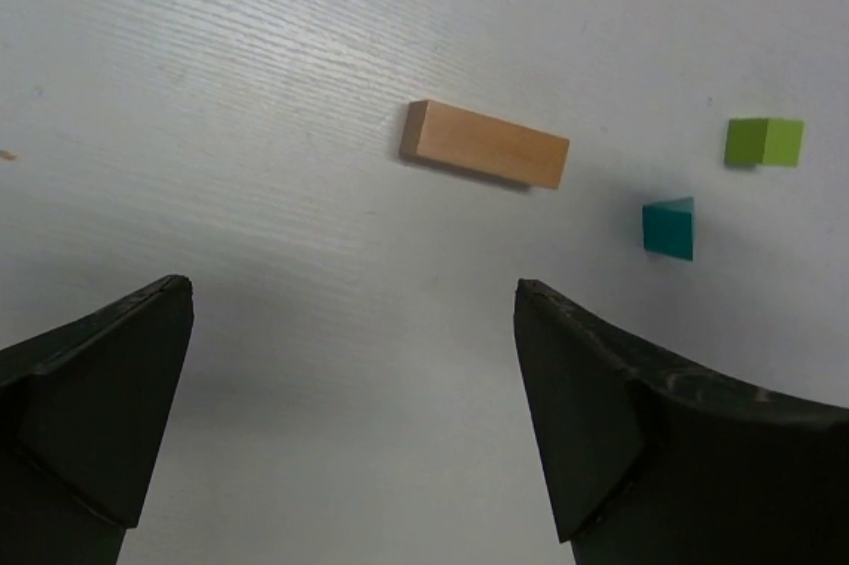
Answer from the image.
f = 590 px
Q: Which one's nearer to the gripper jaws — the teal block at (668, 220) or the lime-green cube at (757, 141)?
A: The teal block.
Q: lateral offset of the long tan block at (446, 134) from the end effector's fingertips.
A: 3.8 centimetres right.
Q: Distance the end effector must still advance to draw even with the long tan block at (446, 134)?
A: 11.5 centimetres.
